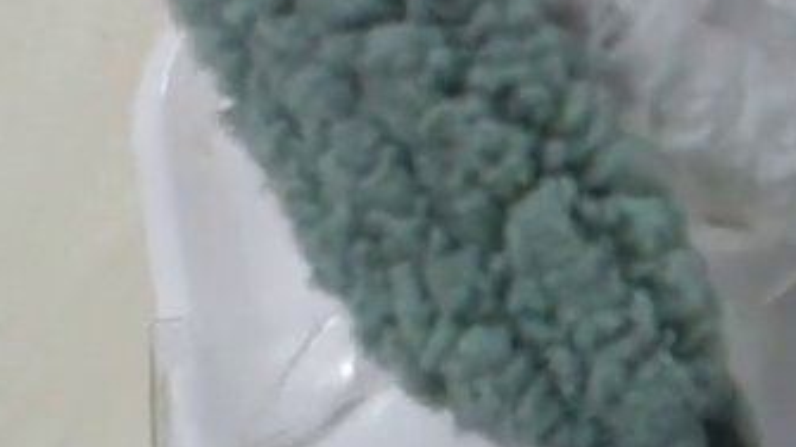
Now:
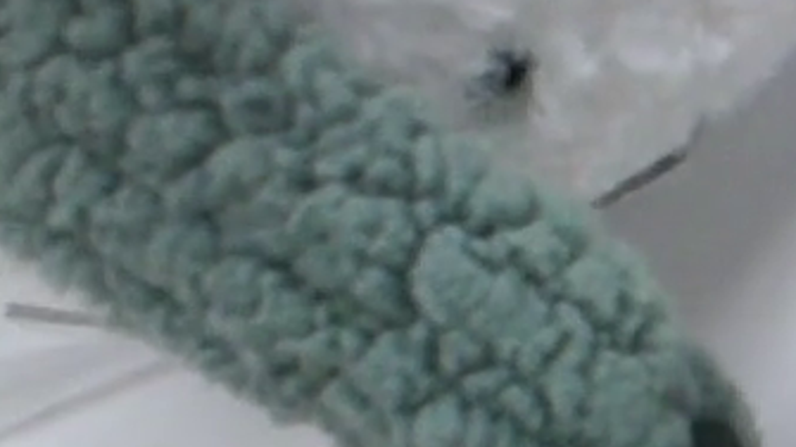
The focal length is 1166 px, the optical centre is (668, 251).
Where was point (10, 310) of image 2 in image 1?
hidden
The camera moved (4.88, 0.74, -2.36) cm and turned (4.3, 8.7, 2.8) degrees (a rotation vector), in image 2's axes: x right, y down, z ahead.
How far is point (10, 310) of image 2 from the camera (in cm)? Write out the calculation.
Match in image 1: hidden, so can't triangulate
Estimated depth ≈ 20.7 cm
